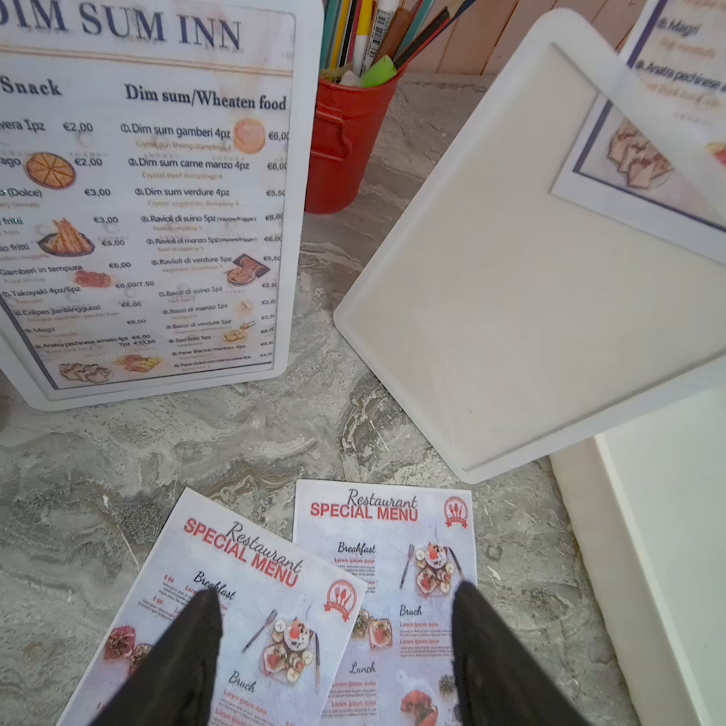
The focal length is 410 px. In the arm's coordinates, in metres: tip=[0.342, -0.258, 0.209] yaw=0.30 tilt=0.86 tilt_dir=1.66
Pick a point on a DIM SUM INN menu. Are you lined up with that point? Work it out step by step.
DIM SUM INN menu: at (89, 127)
Going straight down, the gripper lands at: (269, 560)
Error right in the image ≈ -0.086 m
Error up in the image ≈ 0.145 m
Image right, in the arm's axes = (cos(yaw), sin(yaw)) = (cos(0.30), sin(0.30)) = (0.955, 0.296)
Image up, in the arm's axes = (-sin(yaw), cos(yaw)) = (-0.296, 0.955)
Move = error right × image right + error up × image up = -0.086 × (0.955, 0.296) + 0.145 × (-0.296, 0.955) = (-0.125, 0.113) m
Target = tip + move = (0.342, -0.258) + (-0.125, 0.113) = (0.217, -0.145) m
Length of the move = √((-0.125)² + 0.113²) = 0.169 m
Lined up (within 0.02 m)? 0.169 ≥ 0.02, so no
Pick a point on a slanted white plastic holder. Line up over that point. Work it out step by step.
Slanted white plastic holder: at (533, 323)
Going straight down, the gripper lands at: (269, 560)
Error right in the image ≈ 0.126 m
Error up in the image ≈ 0.114 m
Image right, in the arm's axes = (cos(yaw), sin(yaw)) = (cos(0.30), sin(0.30)) = (0.955, 0.296)
Image up, in the arm's axes = (-sin(yaw), cos(yaw)) = (-0.296, 0.955)
Move = error right × image right + error up × image up = 0.126 × (0.955, 0.296) + 0.114 × (-0.296, 0.955) = (0.087, 0.146) m
Target = tip + move = (0.342, -0.258) + (0.087, 0.146) = (0.429, -0.112) m
Length of the move = √(0.087² + 0.146²) = 0.170 m
Already lined up (within 0.02 m)? 0.170 ≥ 0.02, so no
